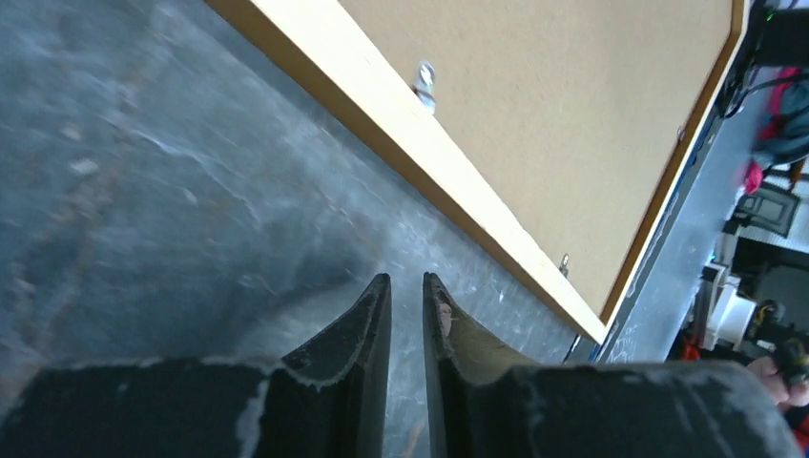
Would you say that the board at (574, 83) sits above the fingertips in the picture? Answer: Yes.
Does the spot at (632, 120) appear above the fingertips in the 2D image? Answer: Yes.
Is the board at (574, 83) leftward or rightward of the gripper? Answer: Right.
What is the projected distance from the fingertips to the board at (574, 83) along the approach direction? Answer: 4.3 inches.
